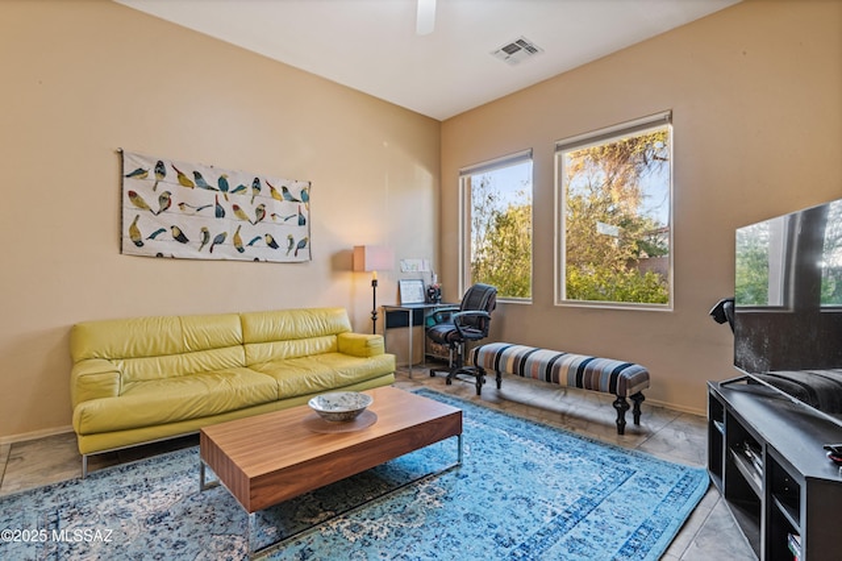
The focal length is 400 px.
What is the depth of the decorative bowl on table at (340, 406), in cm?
210.4
